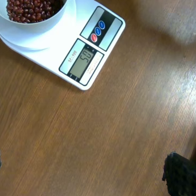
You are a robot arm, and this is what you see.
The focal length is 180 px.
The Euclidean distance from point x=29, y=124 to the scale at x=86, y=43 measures 17 cm.
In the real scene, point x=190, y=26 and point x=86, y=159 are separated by 33 cm, point to point.
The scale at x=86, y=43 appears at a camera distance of 31 cm.
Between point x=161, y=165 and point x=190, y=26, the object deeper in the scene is point x=190, y=26.
